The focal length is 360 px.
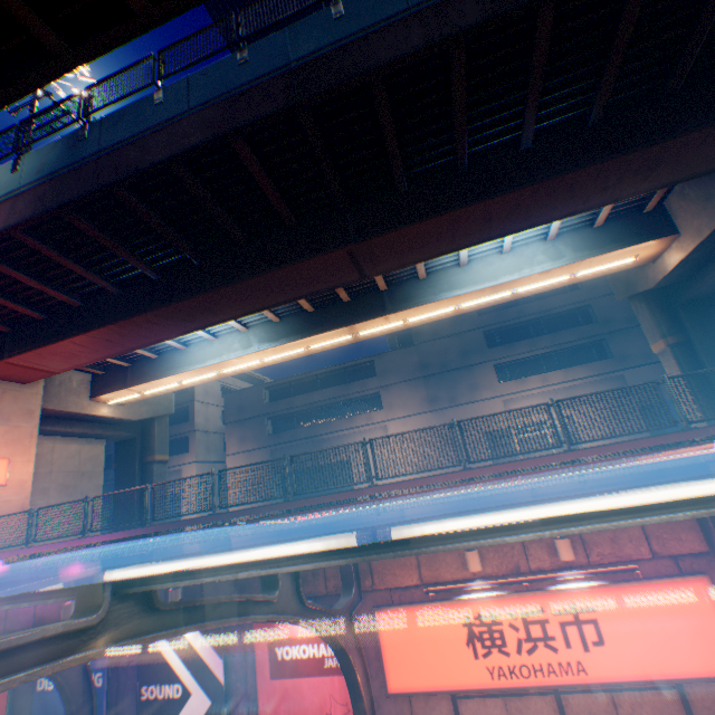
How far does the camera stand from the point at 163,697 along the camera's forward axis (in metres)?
9.20

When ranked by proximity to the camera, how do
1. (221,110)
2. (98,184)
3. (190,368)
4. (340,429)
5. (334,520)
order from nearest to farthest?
(334,520) → (221,110) → (98,184) → (190,368) → (340,429)

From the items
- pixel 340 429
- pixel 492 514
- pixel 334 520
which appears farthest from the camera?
pixel 340 429

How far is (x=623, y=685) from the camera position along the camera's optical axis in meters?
6.98

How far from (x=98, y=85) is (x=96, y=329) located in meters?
7.44

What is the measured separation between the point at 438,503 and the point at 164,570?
2085 millimetres

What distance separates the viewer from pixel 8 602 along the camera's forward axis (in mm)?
3291

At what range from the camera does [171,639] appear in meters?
9.55

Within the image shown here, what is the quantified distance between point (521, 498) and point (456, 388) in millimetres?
28220

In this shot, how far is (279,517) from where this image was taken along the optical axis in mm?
9781

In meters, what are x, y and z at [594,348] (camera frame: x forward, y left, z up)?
(28.30, -18.79, 0.75)

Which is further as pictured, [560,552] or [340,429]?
[340,429]

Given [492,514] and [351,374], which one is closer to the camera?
[492,514]

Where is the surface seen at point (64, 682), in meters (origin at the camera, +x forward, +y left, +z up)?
(8.29, 6.80, -7.52)

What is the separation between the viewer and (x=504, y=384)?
28.7m

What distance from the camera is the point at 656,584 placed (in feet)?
23.1

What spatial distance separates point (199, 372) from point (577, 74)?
59.6 ft

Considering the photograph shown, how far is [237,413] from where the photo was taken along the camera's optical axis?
34719 mm

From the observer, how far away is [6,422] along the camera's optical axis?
1491cm

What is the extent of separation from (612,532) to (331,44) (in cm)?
1244

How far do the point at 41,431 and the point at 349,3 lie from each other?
2224cm

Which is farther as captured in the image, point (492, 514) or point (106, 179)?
point (106, 179)

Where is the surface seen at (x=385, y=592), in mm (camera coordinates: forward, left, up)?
(8570, -683, -5638)
